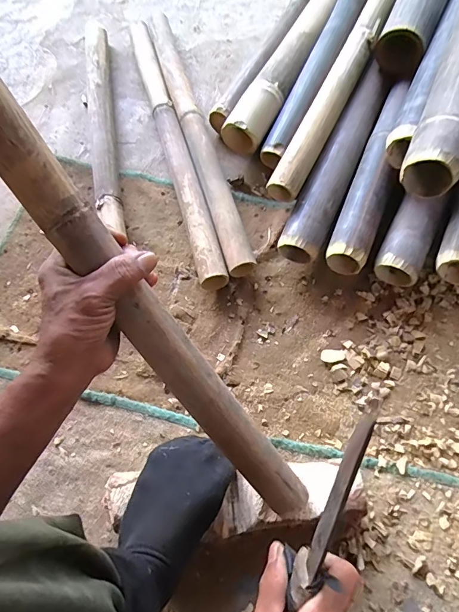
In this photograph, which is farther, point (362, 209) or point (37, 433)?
point (362, 209)

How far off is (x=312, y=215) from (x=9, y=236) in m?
0.541

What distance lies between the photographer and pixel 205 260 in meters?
0.624

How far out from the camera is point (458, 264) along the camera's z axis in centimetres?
56.6

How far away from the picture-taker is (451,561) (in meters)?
0.494

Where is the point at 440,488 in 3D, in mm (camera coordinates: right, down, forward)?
(282, 243, 524)

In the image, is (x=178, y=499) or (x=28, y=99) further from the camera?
(x=28, y=99)

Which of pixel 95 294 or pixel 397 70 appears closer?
pixel 95 294

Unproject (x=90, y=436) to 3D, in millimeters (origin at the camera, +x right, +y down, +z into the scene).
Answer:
(-207, 195, 589)

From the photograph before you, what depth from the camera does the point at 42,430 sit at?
1.095 ft

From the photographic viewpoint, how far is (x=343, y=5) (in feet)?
2.456

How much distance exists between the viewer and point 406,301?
0.617 metres

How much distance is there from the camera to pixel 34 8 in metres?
0.953

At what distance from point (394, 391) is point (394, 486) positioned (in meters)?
0.129

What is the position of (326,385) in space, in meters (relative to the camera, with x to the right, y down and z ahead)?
(0.146, 0.118, 0.590)

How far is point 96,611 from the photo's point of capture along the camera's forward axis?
0.241 metres

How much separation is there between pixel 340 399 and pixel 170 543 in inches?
11.78

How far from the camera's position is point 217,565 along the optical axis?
515mm

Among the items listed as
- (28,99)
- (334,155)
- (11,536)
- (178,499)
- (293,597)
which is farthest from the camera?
(28,99)

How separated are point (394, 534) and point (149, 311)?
435mm

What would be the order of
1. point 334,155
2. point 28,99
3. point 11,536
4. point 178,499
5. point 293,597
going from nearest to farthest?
point 11,536 < point 293,597 < point 178,499 < point 334,155 < point 28,99

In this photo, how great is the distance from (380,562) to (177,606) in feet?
0.867

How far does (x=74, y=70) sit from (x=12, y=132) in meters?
0.707
